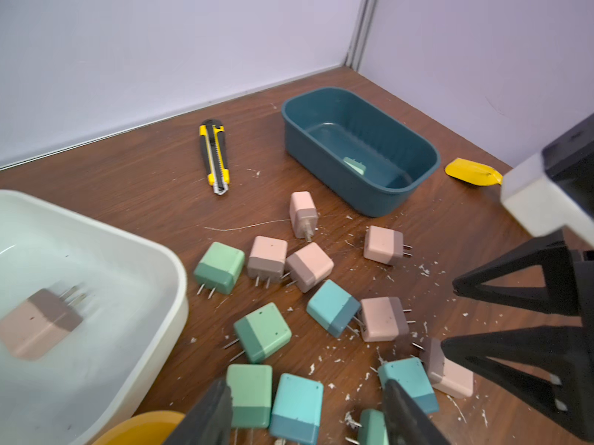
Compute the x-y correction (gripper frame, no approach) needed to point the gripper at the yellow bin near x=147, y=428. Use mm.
Left 105 mm, down 92 mm.

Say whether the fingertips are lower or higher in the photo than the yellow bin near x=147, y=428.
Higher.

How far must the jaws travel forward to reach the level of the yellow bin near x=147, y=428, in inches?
1.4 in.

